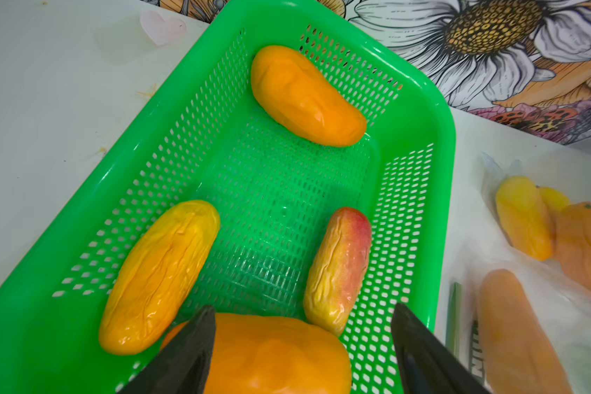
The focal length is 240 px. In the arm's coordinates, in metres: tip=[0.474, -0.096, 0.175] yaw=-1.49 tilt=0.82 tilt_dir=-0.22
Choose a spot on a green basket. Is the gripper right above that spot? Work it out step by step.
Green basket: pixel (446, 128)
Where the gripper would land: (259, 286)
Gap right in the image ≈ 0.190 m
Gap up in the image ≈ 0.156 m
Image right, in the arm's axes = (cos(yaw), sin(yaw)) = (cos(-1.49), sin(-1.49)) = (0.081, -0.997)
Image up, in the arm's axes = (-sin(yaw), cos(yaw)) = (0.997, 0.081)
Move = gap right × image right + gap up × image up = 0.190 × (0.081, -0.997) + 0.156 × (0.997, 0.081) = (0.171, -0.177) m
Target = tip + move = (0.474, -0.096) + (0.171, -0.177) = (0.645, -0.273) m
Distance to move = √(0.171² + (-0.177)²) = 0.246 m
Lined up (within 0.02 m)? 0.246 ≥ 0.02, so no
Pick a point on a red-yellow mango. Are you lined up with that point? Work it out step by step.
Red-yellow mango: pixel (337, 270)
Where the gripper would land: (259, 286)
Gap right in the image ≈ 0.068 m
Gap up in the image ≈ 0.015 m
Image right, in the arm's axes = (cos(yaw), sin(yaw)) = (cos(-1.49), sin(-1.49)) = (0.081, -0.997)
Image up, in the arm's axes = (-sin(yaw), cos(yaw)) = (0.997, 0.081)
Move = gap right × image right + gap up × image up = 0.068 × (0.081, -0.997) + 0.015 × (0.997, 0.081) = (0.020, -0.067) m
Target = tip + move = (0.474, -0.096) + (0.020, -0.067) = (0.494, -0.163) m
Distance to move = √(0.020² + (-0.067)²) = 0.070 m
Lined up (within 0.02 m)? 0.070 ≥ 0.02, so no
